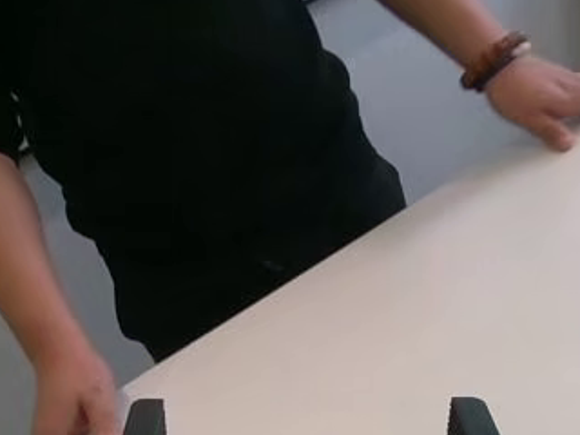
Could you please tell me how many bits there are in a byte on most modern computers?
Eight bits
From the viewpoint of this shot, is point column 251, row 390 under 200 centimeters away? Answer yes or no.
Yes
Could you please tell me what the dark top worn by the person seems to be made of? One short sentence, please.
It seems to be made of fabric.
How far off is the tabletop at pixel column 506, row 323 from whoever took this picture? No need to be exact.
~56 centimeters
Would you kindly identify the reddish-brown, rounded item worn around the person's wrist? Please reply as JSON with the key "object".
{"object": "bracelet"}
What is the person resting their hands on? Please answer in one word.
Table
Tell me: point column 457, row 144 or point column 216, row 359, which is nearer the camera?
Point column 216, row 359
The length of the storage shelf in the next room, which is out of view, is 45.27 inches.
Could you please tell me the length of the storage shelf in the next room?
45.27 inches
